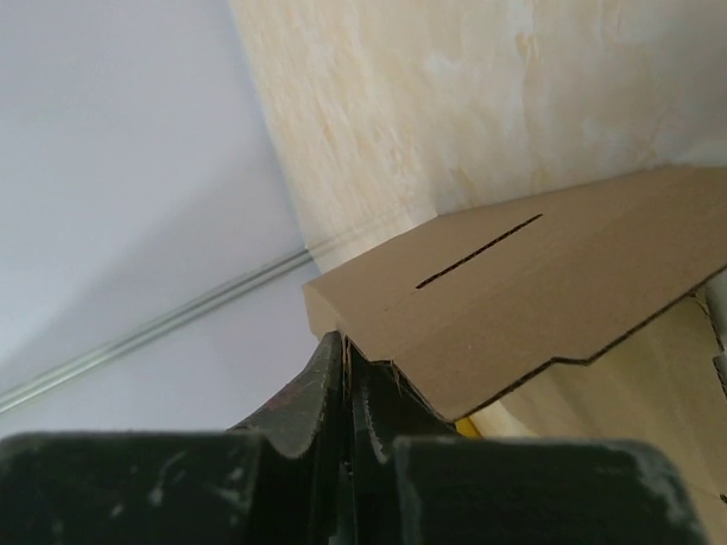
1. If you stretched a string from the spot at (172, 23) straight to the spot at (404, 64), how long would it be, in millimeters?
Roughly 429 millimeters in a straight line.
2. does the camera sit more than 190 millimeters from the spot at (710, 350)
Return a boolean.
false
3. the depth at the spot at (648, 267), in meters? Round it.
That's 0.10 meters.
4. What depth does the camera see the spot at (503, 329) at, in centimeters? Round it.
Roughly 10 centimeters.
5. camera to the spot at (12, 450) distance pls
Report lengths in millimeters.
Around 33 millimeters.
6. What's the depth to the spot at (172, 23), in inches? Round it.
Maybe 20 inches.
